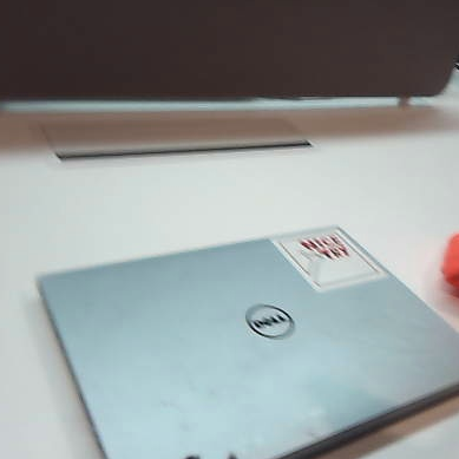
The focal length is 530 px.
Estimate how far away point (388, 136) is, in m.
0.932
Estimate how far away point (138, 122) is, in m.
0.780
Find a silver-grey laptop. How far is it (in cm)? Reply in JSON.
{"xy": [267, 351], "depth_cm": 42.9}
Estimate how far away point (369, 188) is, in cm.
75.1
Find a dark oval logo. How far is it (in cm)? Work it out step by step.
Pixel: (269, 321)
Edges: (247, 314), (293, 329)
Size in the image = sqrt((293 - 247)^2 + (329 - 314)^2) = 48 px
Physical size: about 4.1 cm
Depth = focal length * physical size / size in the image = 530 * 4.1 / 48 = 45.3 cm
